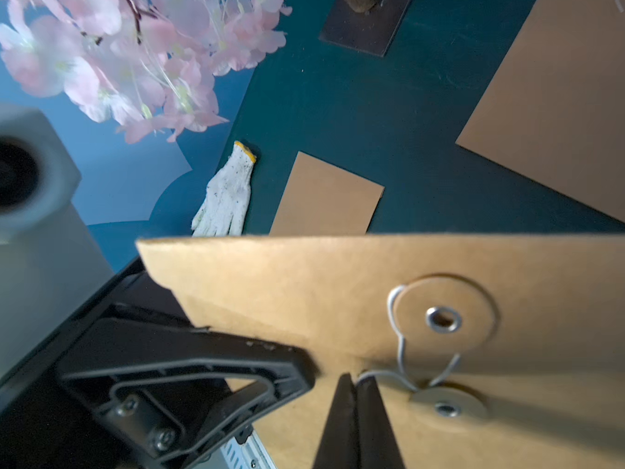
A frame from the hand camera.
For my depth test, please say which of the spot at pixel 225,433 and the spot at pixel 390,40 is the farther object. The spot at pixel 390,40.
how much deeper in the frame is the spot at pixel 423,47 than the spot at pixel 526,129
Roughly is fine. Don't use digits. Nine centimetres.
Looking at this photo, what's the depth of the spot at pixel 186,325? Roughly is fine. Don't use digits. Twelve centimetres.
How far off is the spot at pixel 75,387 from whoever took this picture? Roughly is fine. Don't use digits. Eleven centimetres.
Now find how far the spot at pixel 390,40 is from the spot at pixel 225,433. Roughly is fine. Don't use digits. Forty-three centimetres.
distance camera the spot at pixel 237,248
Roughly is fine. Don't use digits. Eight centimetres.
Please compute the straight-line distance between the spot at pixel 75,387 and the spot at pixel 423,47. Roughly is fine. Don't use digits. Forty-two centimetres.
